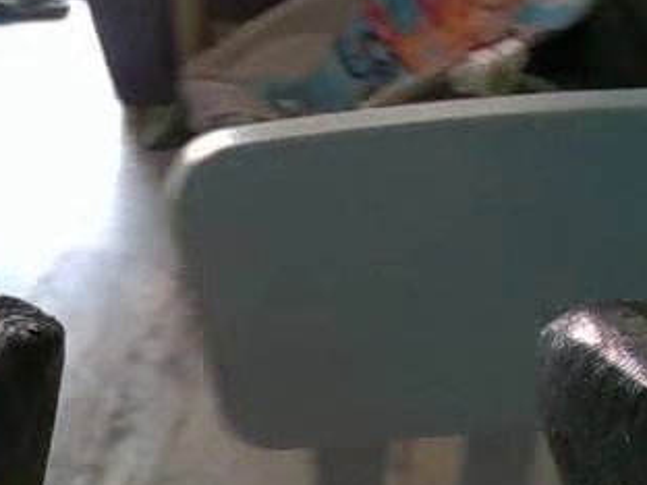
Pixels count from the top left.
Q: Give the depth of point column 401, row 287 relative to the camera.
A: Roughly 44.4 cm
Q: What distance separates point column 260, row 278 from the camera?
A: Roughly 42.8 cm
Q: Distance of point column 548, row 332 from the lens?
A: Roughly 10.3 cm
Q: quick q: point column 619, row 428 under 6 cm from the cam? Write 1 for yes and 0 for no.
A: 0
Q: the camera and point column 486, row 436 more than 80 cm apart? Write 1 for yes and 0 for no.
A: 0
